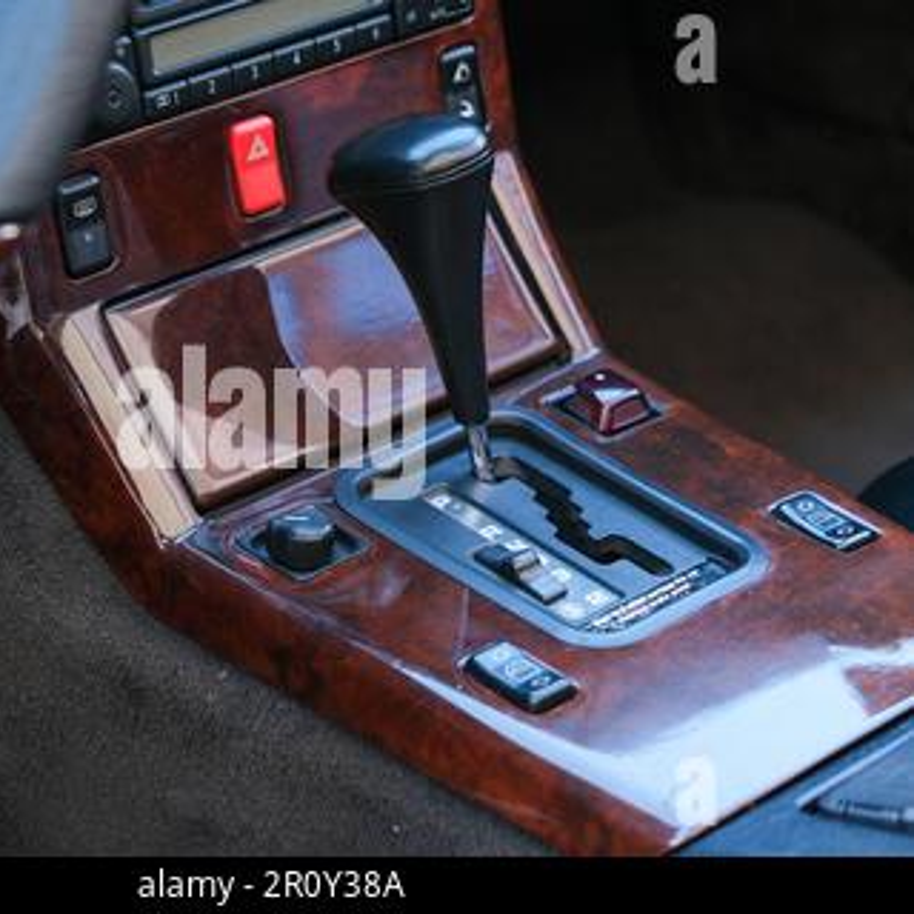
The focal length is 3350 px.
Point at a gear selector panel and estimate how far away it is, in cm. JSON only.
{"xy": [561, 532], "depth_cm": 130.2}
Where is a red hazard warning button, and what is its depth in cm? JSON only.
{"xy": [258, 167], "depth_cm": 135.0}
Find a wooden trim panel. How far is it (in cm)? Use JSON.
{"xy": [309, 349], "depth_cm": 134.5}
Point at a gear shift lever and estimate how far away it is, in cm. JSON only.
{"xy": [432, 244], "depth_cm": 123.8}
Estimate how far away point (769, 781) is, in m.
1.178
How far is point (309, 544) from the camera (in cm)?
128.0
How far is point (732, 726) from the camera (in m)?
1.192
